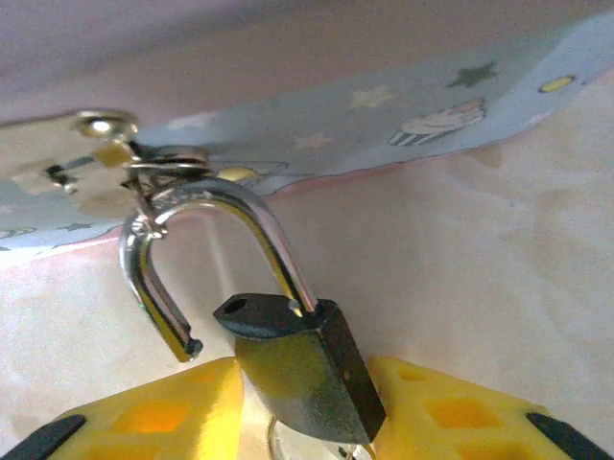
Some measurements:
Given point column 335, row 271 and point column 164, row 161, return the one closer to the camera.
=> point column 164, row 161
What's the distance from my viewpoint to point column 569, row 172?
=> about 9.2cm
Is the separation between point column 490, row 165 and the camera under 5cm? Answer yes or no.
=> no
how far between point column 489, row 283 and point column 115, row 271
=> about 10.0cm
